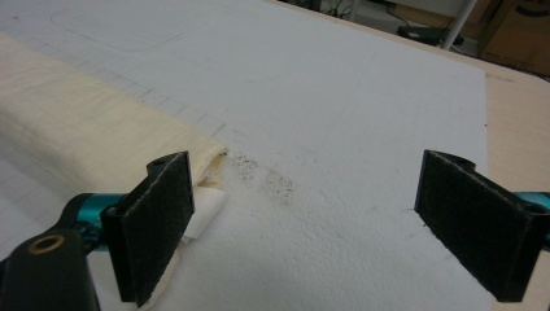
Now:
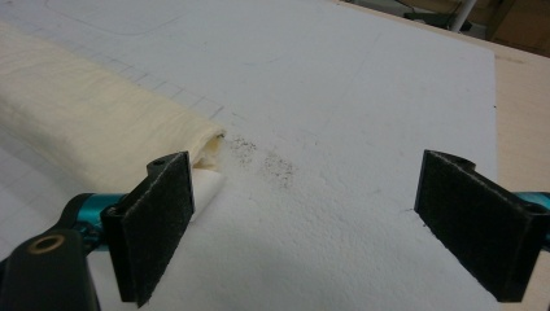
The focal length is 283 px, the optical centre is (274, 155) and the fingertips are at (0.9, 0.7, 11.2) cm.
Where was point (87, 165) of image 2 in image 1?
[96, 184]
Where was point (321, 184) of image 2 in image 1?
[320, 201]
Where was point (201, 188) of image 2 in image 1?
[205, 206]
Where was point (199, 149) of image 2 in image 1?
[203, 169]
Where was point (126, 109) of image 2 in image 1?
[132, 127]
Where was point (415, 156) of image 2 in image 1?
[410, 171]
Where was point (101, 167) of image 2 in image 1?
[110, 186]
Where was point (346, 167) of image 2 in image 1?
[344, 185]
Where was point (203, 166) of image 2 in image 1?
[206, 184]
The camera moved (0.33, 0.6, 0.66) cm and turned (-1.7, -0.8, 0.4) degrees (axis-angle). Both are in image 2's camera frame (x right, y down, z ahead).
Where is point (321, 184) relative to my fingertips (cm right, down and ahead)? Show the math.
Match in image 1: (320, 201)
Lens distortion: small
Without the rotation = (320, 201) rotated by (1.7, 0.8, -0.4) degrees = (324, 192)
Shift in y = 192 - 184 = 8 px, too small to triangulate
Depth ≈ 17.6 cm
Right of the camera = (x - centre x) · depth / focal length = (321 - 274) · 17.6 / 283 = 2.9 cm
Down from the camera = (y - centre y) · depth / focal length = (184 - 155) · 17.6 / 283 = 1.8 cm
Offset = (right, down, depth) - fingertips = (2.9, 1.8, 17.6) - (0.9, 0.7, 11.2) = (2.0, 1.1, 6.4) cm
Between the fingers? no
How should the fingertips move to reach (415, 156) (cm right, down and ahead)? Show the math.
Match in image 1: (410, 171)
Lens distortion: small
Without the rotation = (410, 171) rotated by (1.7, 0.8, -0.4) degrees = (415, 162)
Shift in y = 162 - 156 = 6 px, too small to triangulate
Depth ≈ 19.8 cm
Right of the camera = (x - centre x) · depth / focal length = (415 - 274) · 19.8 / 283 = 9.9 cm
Down from the camera = (y - centre y) · depth / focal length = (156 - 155) · 19.8 / 283 = 0.1 cm
Offset = (right, down, depth) - fingertips = (9.9, 0.1, 19.8) - (0.9, 0.7, 11.2) = (9.0, -0.6, 8.6) cm
Between the fingers? no
